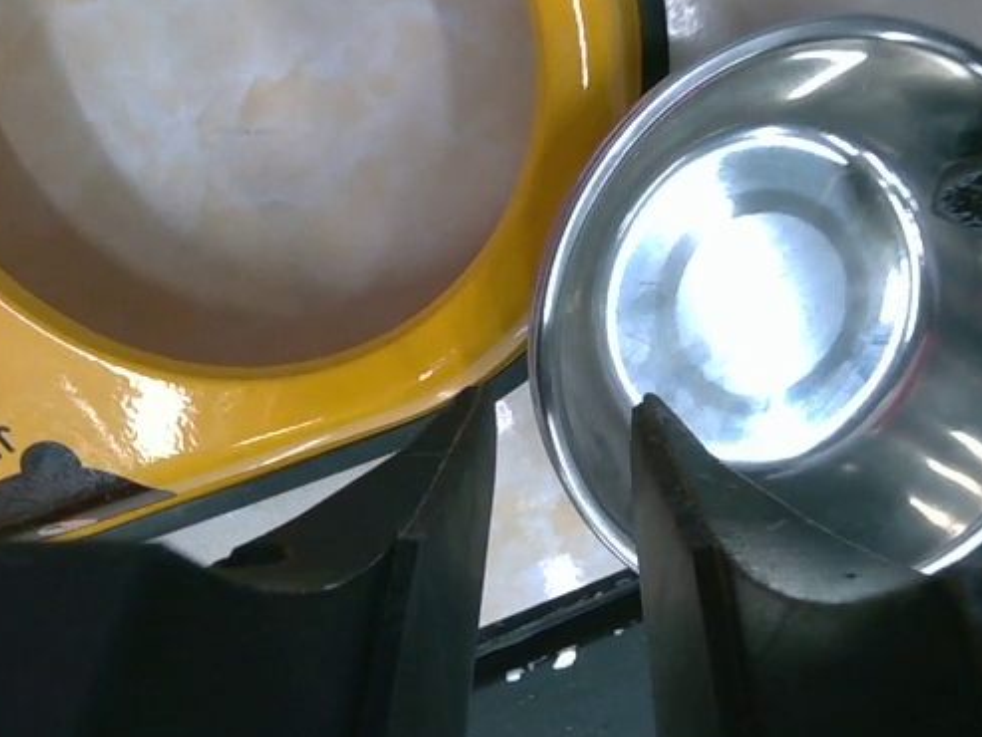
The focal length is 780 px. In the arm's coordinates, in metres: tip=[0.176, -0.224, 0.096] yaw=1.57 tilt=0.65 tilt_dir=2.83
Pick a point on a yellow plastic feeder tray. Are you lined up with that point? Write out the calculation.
Yellow plastic feeder tray: at (50, 427)
Spot straight below the gripper: (543, 387)
Gap right in the picture ≈ -0.106 m
Gap up in the picture ≈ -0.010 m
Picture right, in the arm's axes = (cos(yaw), sin(yaw)) = (cos(1.57), sin(1.57)) = (0.001, 1.000)
Picture up, in the arm's axes = (-sin(yaw), cos(yaw)) = (-1.000, 0.001)
Move = gap right × picture right + gap up × picture up = -0.106 × (0.001, 1.000) + (-0.010) × (-1.000, 0.001) = (0.010, -0.106) m
Goal = tip + move = (0.176, -0.224) + (0.010, -0.106) = (0.186, -0.330) m
Length of the move = √(0.010² + (-0.106)²) = 0.106 m
Lined up (within 0.02 m)? 0.106 ≥ 0.02, so no
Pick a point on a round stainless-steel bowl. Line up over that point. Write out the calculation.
Round stainless-steel bowl: at (757, 271)
Spot straight below the gripper: (543, 387)
Gap right in the picture ≈ 0.067 m
Gap up in the picture ≈ 0.014 m
Picture right, in the arm's axes = (cos(yaw), sin(yaw)) = (cos(1.57), sin(1.57)) = (0.001, 1.000)
Picture up, in the arm's axes = (-sin(yaw), cos(yaw)) = (-1.000, 0.001)
Move = gap right × picture right + gap up × picture up = 0.067 × (0.001, 1.000) + 0.014 × (-1.000, 0.001) = (-0.014, 0.067) m
Goal = tip + move = (0.176, -0.224) + (-0.014, 0.067) = (0.162, -0.157) m
Length of the move = √((-0.014)² + 0.067²) = 0.068 m
Lined up already (within 0.02 m)? 0.068 ≥ 0.02, so no
